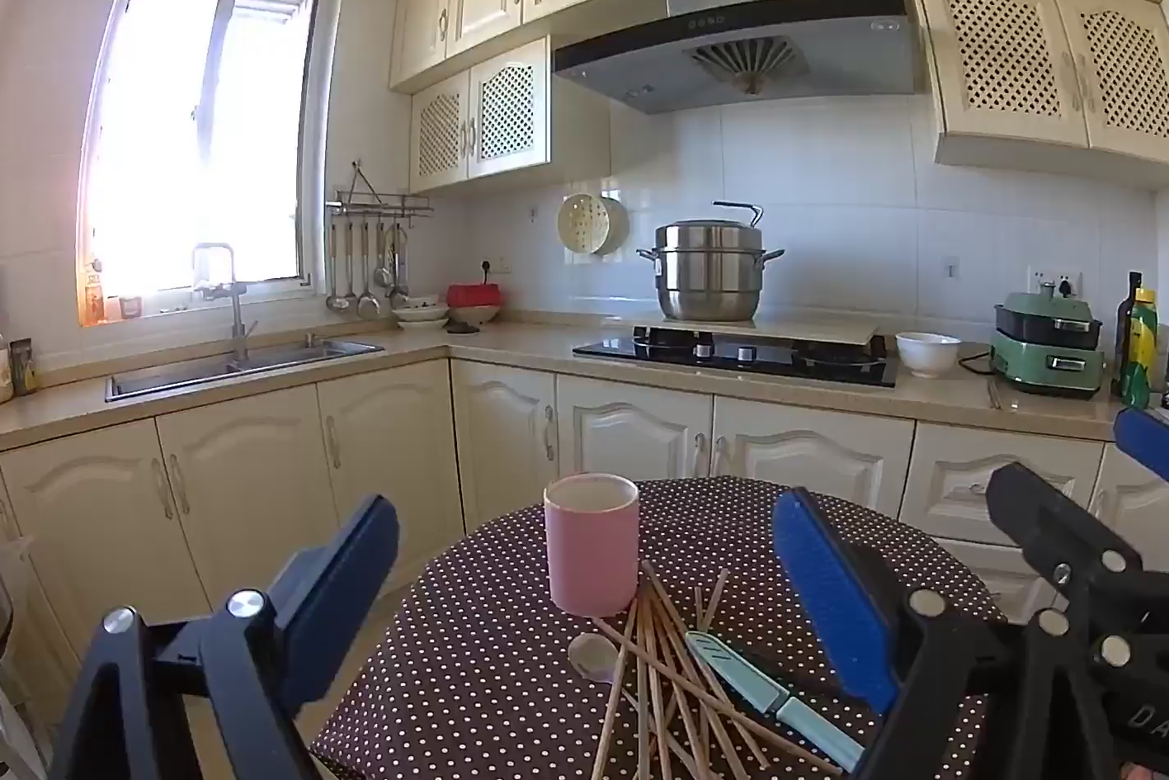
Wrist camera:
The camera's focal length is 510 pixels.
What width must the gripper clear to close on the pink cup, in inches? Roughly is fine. Approx. 3 inches.
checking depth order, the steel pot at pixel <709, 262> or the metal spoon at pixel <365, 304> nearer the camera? The steel pot.
